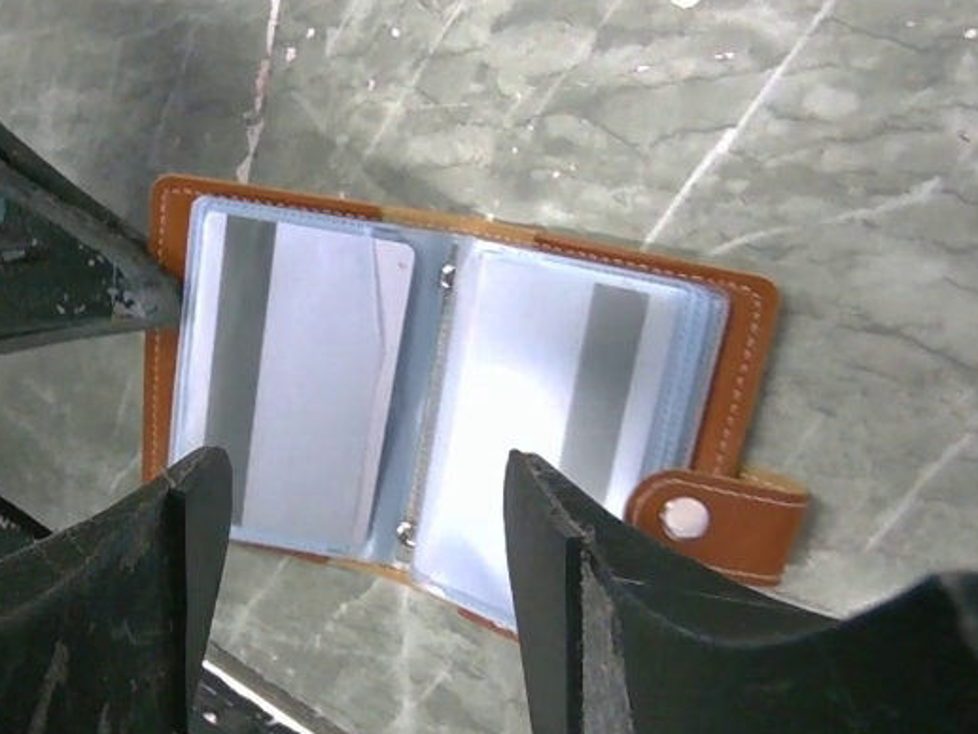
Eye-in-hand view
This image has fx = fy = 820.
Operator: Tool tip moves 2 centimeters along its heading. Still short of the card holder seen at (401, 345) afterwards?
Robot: Yes
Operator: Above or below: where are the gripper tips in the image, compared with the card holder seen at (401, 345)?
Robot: Below
